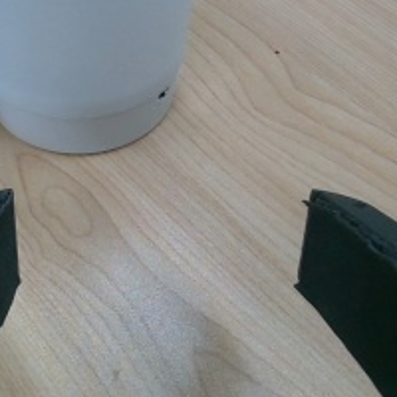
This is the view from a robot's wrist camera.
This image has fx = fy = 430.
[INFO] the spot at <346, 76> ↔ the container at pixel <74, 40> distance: 14.0 centimeters.
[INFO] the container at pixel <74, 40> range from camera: 12.3 centimeters.
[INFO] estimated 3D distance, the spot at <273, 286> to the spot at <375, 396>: 4.3 centimeters.
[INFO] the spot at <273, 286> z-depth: 15.5 centimeters.
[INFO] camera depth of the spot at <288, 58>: 21.6 centimeters.
